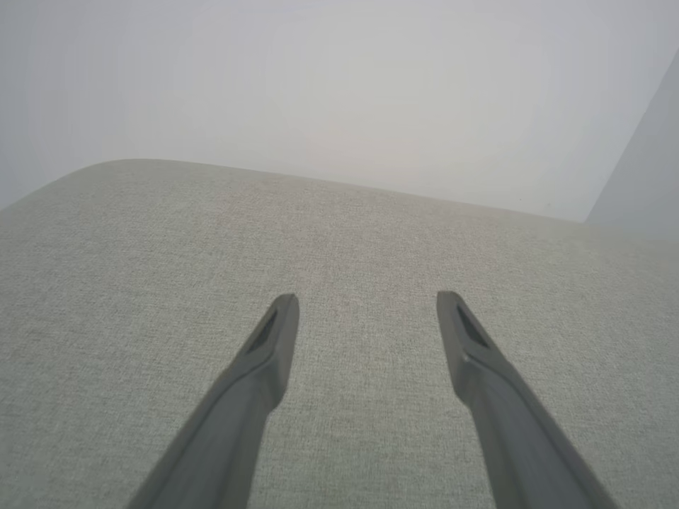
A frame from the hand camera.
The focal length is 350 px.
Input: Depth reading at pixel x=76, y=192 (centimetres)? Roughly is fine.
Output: 42
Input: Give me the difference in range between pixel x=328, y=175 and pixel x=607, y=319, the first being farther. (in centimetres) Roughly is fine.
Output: 42
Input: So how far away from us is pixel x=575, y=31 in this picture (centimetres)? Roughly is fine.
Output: 53
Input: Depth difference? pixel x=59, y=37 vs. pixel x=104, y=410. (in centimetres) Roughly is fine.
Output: 40
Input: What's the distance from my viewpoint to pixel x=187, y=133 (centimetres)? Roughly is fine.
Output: 69
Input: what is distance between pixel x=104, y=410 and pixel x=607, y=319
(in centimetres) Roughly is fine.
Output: 38
